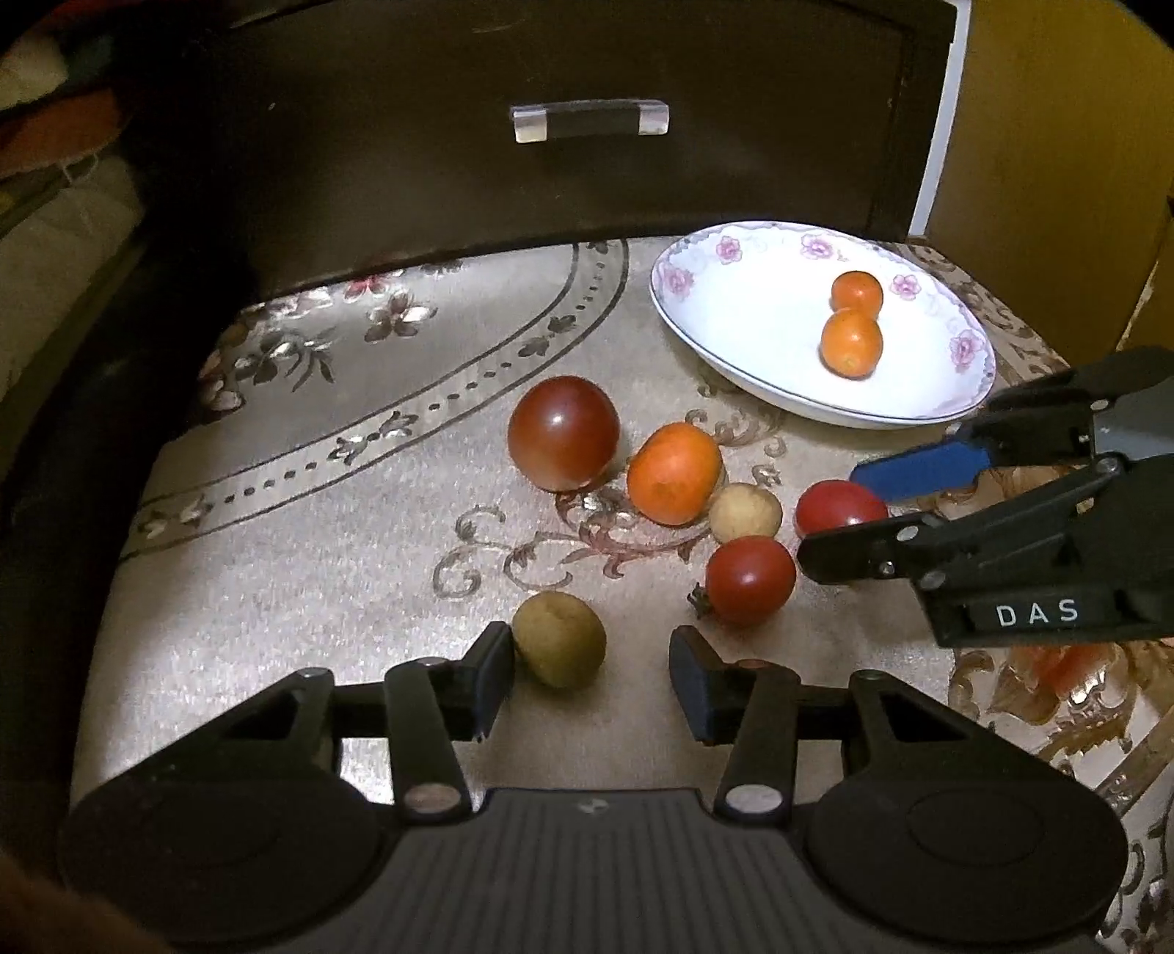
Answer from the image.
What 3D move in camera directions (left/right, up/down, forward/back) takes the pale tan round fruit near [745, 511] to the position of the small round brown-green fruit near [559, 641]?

5.9 cm left, 3.4 cm down, 3.1 cm back.

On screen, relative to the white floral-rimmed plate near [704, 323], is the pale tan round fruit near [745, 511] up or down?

Down.

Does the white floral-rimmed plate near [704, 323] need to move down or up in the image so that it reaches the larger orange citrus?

Down.

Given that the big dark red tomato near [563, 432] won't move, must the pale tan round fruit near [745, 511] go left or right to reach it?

Left.

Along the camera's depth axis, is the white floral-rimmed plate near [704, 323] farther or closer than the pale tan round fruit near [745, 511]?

Farther.

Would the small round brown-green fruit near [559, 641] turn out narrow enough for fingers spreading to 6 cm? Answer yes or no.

Yes.

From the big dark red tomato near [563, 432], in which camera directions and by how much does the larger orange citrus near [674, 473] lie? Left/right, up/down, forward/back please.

3.7 cm right, 1.4 cm down, 0.6 cm back.

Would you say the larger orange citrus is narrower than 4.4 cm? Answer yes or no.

Yes.

